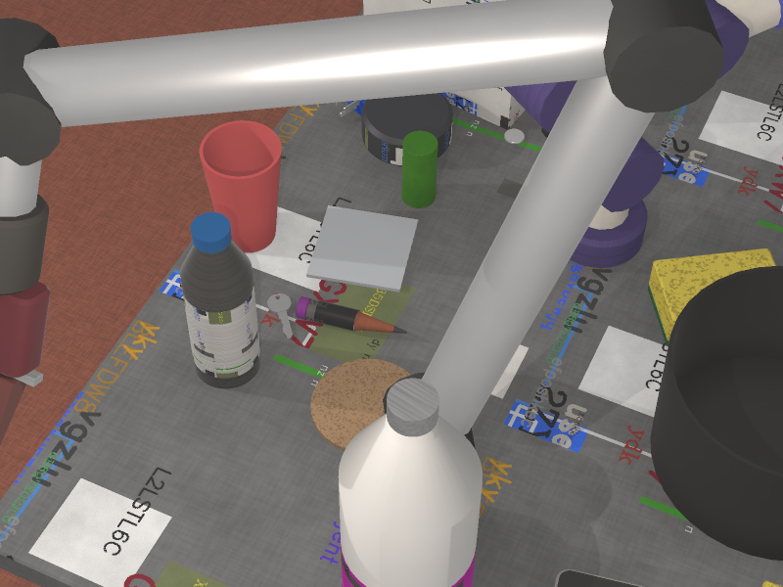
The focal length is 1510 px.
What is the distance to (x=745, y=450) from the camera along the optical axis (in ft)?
3.960

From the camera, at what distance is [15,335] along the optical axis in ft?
3.035

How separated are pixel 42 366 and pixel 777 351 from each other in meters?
1.312

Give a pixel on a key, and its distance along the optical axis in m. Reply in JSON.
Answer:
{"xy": [282, 311], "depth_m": 1.295}

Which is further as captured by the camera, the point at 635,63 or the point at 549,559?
the point at 549,559

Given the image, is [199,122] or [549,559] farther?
[199,122]

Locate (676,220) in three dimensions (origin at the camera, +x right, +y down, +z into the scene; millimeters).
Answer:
(258, -66, 1369)

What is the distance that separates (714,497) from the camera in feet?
3.680

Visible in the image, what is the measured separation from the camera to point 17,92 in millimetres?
840

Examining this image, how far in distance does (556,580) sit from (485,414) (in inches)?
6.38

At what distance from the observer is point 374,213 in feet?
4.480

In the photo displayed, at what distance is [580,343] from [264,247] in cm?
29.2

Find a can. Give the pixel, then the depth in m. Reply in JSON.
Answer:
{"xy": [404, 120], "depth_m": 1.397}

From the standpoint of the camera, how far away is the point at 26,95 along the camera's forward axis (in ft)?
2.763

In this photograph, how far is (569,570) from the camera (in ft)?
3.716

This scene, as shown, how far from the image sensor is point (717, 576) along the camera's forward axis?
1140 millimetres

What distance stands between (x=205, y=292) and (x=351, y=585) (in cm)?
28.3

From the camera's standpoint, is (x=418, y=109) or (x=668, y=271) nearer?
(x=668, y=271)

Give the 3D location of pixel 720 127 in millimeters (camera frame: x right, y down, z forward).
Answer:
(315, -158, 1445)
